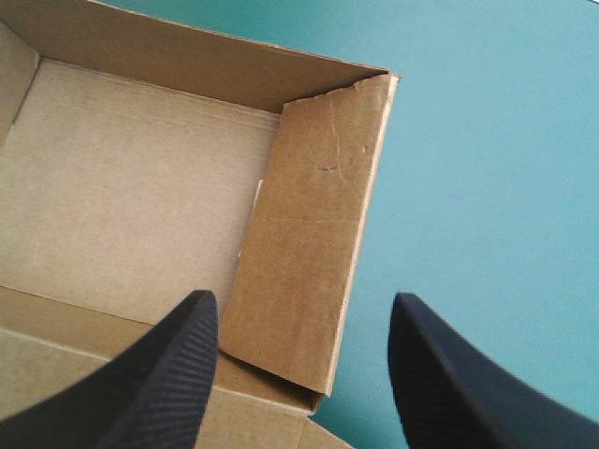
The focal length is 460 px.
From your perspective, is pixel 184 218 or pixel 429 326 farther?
pixel 184 218

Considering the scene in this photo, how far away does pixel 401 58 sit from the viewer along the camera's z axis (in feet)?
1.26

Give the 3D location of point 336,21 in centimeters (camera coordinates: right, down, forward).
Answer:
(3.2, -15.2, 38.9)

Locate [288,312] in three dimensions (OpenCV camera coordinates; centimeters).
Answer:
(-0.6, 6.4, 26.7)

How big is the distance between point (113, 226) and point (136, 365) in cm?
28.8

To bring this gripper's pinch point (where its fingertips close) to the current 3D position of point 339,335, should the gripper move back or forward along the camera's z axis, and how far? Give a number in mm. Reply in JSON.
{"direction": "forward", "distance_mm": 114}

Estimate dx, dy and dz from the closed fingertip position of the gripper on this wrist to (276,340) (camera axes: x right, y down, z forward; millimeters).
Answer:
(-14, 47, 144)

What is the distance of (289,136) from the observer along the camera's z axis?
0.33 metres

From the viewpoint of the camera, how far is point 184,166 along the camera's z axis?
14.16 inches

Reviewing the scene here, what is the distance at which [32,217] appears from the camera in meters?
0.35

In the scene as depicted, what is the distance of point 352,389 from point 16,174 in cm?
29.7

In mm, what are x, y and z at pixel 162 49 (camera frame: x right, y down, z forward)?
(-90, -102, 309)

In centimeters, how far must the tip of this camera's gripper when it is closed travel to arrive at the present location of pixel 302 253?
15.1

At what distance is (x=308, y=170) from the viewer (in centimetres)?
29.5

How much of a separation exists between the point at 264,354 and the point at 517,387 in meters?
0.21

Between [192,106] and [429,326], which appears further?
[192,106]

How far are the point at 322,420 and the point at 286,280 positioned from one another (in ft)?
0.38

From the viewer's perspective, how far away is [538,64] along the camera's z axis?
384mm

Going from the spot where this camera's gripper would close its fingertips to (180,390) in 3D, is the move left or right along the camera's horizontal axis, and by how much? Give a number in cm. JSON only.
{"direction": "left", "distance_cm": 2.4}

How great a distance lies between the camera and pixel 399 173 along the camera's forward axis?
362 millimetres

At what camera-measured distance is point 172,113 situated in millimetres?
369

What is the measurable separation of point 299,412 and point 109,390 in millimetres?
180

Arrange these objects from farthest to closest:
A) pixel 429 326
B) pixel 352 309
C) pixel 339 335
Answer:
pixel 352 309
pixel 339 335
pixel 429 326

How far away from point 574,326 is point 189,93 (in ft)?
1.12

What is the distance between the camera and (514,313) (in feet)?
1.12

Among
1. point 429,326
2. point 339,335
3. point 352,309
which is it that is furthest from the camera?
point 352,309

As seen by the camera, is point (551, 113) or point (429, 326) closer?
point (429, 326)
